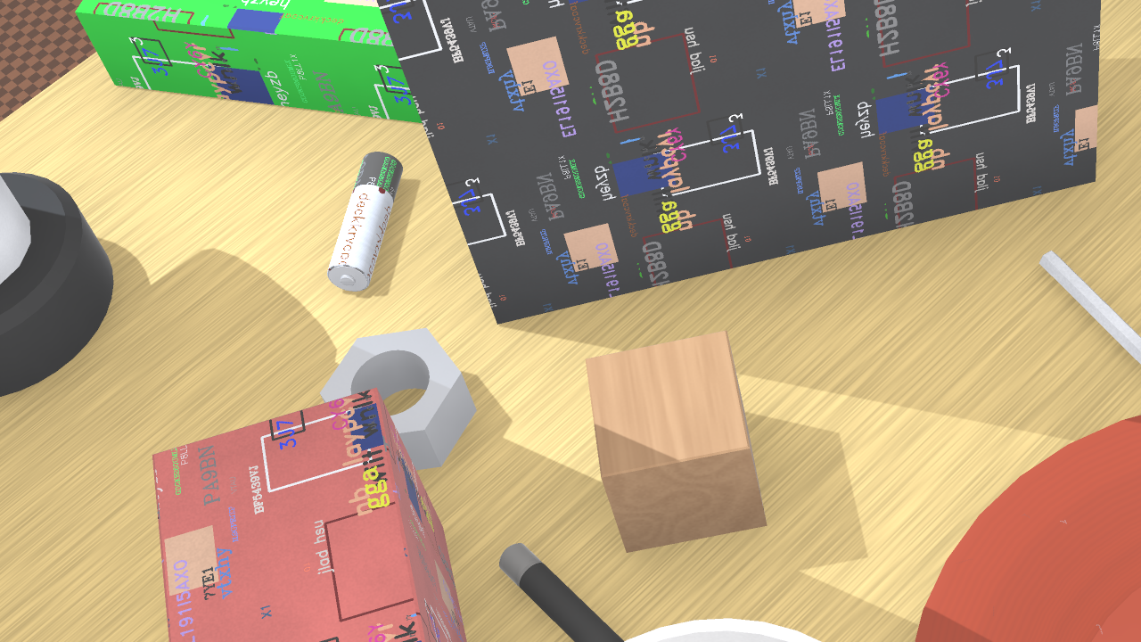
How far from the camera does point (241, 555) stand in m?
0.481

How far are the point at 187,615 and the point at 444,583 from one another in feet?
0.263

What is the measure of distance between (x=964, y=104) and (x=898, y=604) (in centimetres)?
14.9

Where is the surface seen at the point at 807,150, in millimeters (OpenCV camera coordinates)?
(70, -51, 564)

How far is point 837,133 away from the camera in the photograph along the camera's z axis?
560 millimetres

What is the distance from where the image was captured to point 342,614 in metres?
0.464

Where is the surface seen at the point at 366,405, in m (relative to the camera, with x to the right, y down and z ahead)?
(-0.054, 0.022, 0.503)

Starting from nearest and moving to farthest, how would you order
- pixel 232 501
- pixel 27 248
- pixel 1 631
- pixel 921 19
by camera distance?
pixel 232 501 → pixel 921 19 → pixel 1 631 → pixel 27 248

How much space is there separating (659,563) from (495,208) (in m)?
0.116

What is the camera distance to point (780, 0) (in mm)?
517

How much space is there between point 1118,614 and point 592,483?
0.154 m

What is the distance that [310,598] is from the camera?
469 millimetres

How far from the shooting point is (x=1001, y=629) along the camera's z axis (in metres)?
0.495

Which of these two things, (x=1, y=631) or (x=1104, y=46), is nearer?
(x=1, y=631)

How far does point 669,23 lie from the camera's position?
517mm

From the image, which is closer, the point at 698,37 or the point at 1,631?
the point at 698,37

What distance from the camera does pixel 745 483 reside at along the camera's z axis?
523 mm
